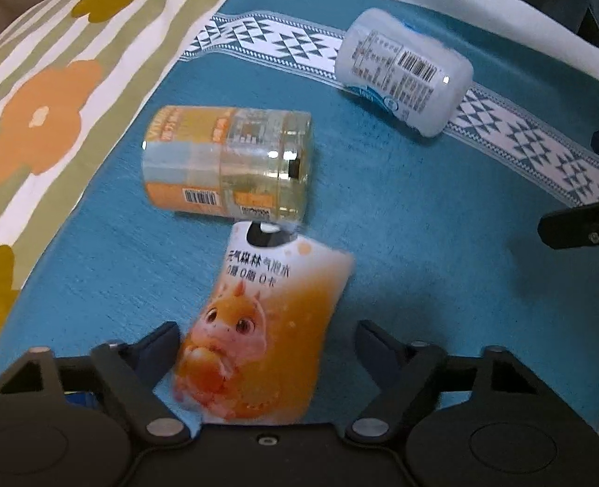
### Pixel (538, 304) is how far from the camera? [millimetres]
178 millimetres

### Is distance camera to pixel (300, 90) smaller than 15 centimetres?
no

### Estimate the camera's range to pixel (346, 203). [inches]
7.9 inches

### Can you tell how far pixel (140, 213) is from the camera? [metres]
0.200 metres

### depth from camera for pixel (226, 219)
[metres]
0.198 metres

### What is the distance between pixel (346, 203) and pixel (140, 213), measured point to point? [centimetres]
12.5 centimetres

